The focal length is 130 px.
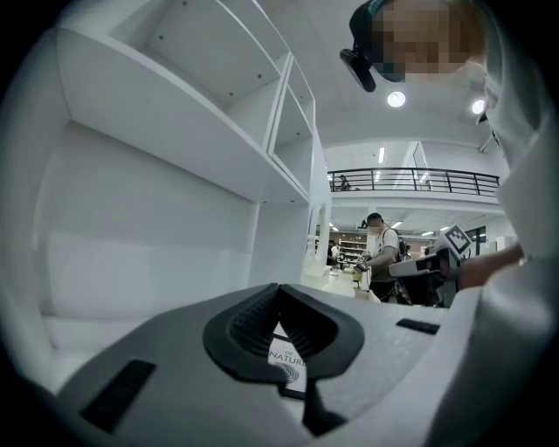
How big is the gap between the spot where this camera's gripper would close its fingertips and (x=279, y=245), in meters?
0.41

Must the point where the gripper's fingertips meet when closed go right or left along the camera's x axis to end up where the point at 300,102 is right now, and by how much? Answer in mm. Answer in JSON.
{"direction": "right", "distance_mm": 119}

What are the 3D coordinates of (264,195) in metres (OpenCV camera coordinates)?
(-0.052, -0.099, 0.479)

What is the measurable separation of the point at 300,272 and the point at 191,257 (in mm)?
369

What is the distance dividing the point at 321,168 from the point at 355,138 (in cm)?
362.1

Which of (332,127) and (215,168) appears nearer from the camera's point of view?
(215,168)

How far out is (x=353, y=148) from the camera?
162.96 inches

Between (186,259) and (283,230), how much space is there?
1.162 feet

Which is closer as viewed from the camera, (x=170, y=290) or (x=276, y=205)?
(x=170, y=290)

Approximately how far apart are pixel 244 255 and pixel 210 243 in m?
0.18

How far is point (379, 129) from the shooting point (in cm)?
320.3

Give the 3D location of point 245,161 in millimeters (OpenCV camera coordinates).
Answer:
(-69, -131, 260)

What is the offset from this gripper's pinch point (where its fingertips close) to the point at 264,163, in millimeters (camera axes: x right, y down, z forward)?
(-38, -178, 154)

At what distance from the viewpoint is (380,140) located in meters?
3.34

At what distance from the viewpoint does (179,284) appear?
1.046 ft

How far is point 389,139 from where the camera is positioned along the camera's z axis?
3.17 meters

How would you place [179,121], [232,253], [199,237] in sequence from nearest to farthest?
[179,121], [199,237], [232,253]

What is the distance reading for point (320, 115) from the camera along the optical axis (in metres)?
3.82

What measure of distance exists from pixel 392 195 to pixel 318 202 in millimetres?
3200

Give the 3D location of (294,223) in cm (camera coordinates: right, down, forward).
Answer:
(6.3, 0.1, 50.2)

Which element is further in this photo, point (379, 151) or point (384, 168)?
point (379, 151)

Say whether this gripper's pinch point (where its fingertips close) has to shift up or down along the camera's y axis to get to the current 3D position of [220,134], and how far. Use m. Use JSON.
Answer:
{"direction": "up", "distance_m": 0.199}

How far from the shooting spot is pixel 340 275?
1.48 m

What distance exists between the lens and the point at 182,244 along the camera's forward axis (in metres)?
0.33

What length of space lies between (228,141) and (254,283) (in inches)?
21.03

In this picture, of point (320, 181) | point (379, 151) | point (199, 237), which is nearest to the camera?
point (199, 237)

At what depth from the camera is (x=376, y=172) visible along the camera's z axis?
351.3 centimetres
